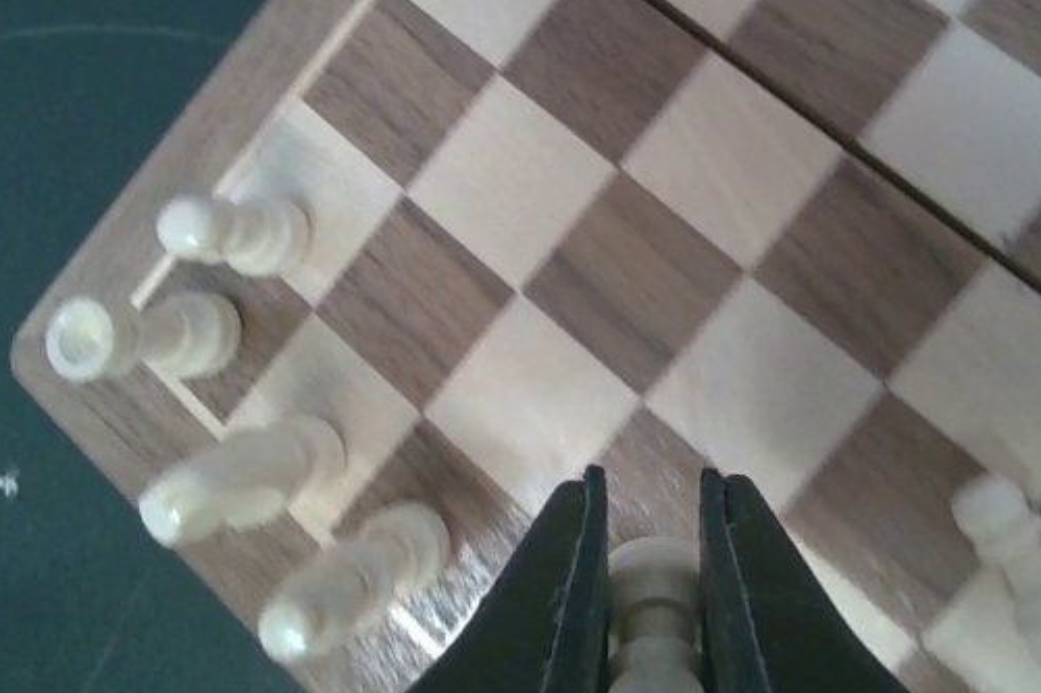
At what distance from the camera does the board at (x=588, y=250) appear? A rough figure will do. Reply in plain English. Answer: The camera sees the board at (x=588, y=250) at a depth of 15 cm.
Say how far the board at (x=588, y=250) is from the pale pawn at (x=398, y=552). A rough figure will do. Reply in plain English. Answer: The real-world distance between the board at (x=588, y=250) and the pale pawn at (x=398, y=552) is approximately 6 cm.
